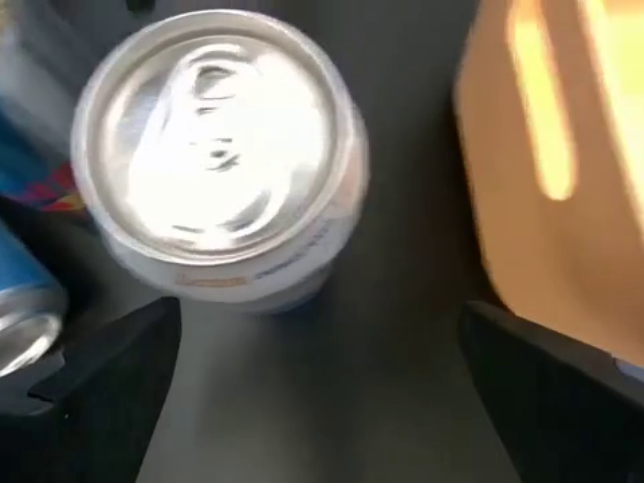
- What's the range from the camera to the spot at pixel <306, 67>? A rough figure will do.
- 4 in
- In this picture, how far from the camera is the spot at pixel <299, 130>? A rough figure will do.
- 3 in
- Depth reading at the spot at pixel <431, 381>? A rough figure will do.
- 8 in
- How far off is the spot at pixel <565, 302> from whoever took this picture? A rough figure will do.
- 6 in
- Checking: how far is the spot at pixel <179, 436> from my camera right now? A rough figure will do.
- 7 in
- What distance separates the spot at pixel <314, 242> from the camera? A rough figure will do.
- 3 in
